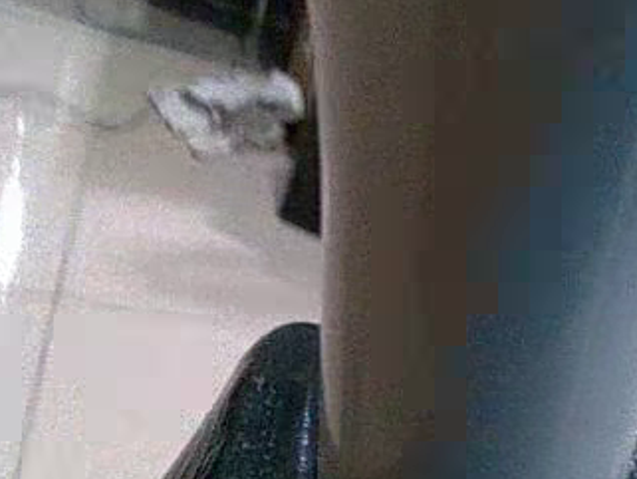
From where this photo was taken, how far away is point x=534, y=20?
Approximately 5.7 centimeters.

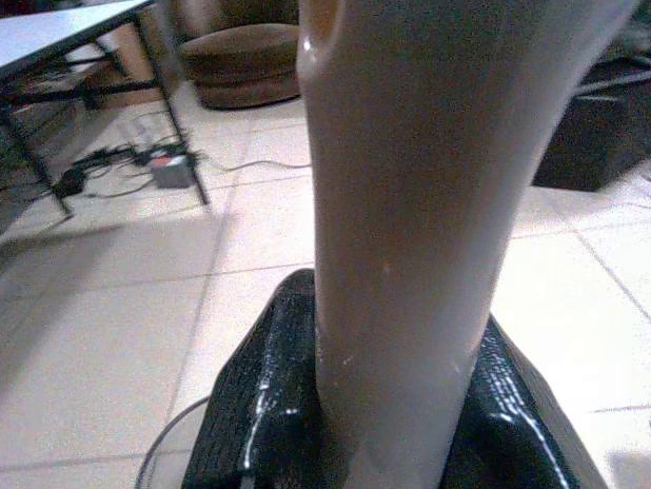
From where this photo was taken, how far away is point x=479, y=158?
Approximately 5.7 centimeters.

